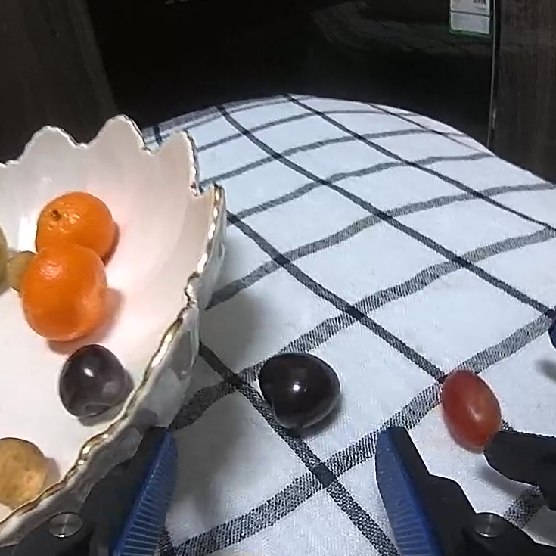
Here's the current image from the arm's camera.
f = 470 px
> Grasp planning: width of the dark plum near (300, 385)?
26 millimeters.
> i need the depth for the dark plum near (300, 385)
155 millimeters.
